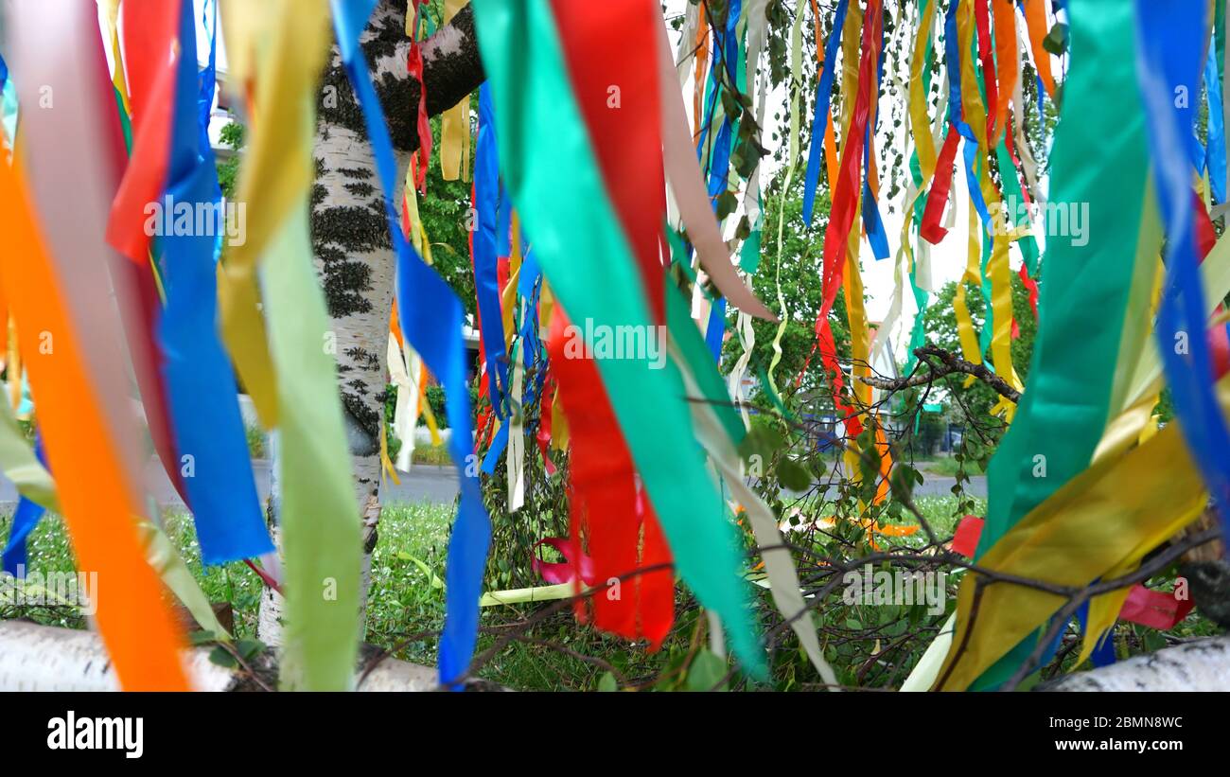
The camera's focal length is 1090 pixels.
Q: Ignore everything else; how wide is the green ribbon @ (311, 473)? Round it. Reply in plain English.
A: To fit around the green ribbon @ (311, 473), the fingers should spread 0.04 m.
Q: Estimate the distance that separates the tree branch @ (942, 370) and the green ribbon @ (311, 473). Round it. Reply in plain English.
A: The segment joining the tree branch @ (942, 370) and the green ribbon @ (311, 473) has a length of 1.09 m.
